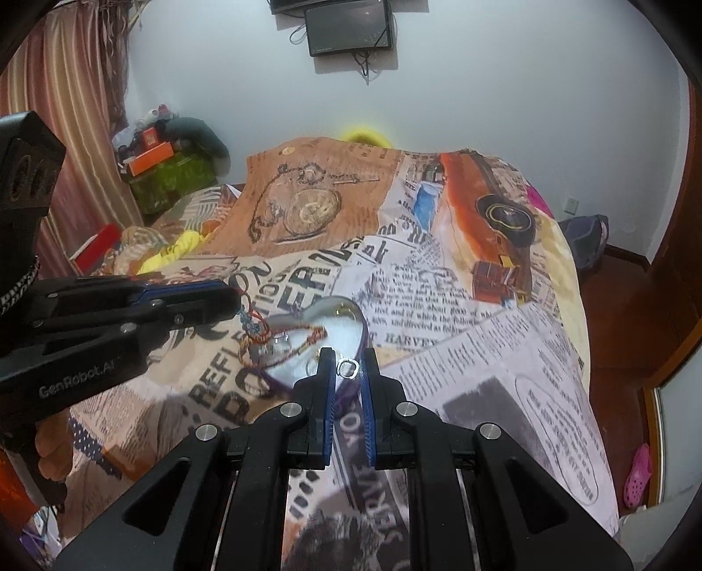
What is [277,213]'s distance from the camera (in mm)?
562

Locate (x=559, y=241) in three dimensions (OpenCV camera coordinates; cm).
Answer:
(46.5, -10.4, 43.5)

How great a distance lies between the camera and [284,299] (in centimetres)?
28.4

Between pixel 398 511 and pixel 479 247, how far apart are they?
18.23 inches

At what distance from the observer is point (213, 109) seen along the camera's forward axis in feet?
4.173

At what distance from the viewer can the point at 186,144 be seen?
4.060 feet

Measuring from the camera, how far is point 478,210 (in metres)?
0.522

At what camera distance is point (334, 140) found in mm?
715

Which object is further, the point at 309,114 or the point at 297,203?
the point at 309,114

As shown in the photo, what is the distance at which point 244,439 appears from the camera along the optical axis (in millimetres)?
66

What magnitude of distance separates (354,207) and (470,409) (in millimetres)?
423

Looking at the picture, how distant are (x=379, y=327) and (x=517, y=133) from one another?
52.90 inches

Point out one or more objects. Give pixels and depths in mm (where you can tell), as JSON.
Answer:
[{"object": "heart-shaped box", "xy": [340, 321], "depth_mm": 227}, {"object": "bed", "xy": [505, 352], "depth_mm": 206}, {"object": "silver ring", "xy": [348, 367]}, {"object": "braided bracelet", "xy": [255, 327]}]

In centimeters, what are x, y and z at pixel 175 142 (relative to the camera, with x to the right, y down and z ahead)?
(-95.5, -84.8, 116.6)

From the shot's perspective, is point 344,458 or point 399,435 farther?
point 344,458

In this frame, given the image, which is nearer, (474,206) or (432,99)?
(474,206)

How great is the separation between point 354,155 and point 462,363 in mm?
624

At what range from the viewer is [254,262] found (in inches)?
18.85
